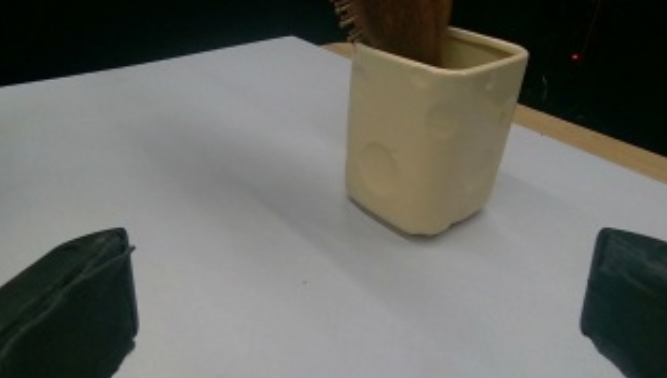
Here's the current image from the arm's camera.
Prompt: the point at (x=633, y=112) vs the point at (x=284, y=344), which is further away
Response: the point at (x=633, y=112)

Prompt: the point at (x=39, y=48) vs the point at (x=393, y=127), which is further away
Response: the point at (x=39, y=48)

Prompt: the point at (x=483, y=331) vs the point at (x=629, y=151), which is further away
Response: the point at (x=629, y=151)

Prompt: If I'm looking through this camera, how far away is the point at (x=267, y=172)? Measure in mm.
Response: about 360 millimetres

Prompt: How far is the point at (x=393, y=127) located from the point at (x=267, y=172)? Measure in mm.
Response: about 128 millimetres

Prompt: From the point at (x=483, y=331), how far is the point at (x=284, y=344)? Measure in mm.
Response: about 101 millimetres

